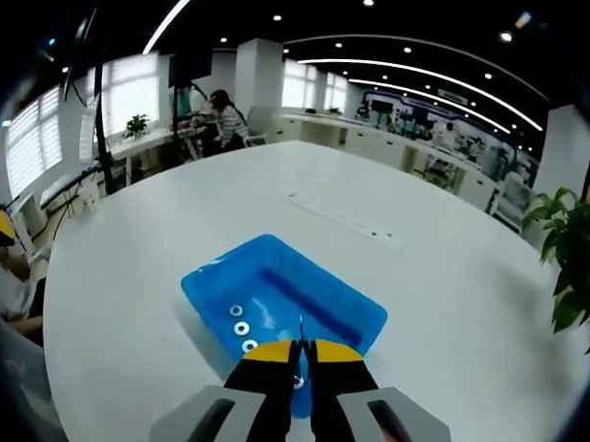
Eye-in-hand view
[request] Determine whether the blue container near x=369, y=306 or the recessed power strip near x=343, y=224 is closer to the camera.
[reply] The blue container.
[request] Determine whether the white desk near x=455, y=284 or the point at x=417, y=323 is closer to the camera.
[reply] The point at x=417, y=323.
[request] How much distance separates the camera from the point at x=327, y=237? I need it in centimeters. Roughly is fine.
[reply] 34 centimeters.
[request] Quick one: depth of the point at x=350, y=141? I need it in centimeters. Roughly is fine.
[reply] 245 centimeters.
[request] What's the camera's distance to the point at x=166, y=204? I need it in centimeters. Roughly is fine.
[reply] 41 centimeters.
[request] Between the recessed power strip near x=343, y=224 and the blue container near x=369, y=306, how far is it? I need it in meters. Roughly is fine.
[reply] 0.22 meters.
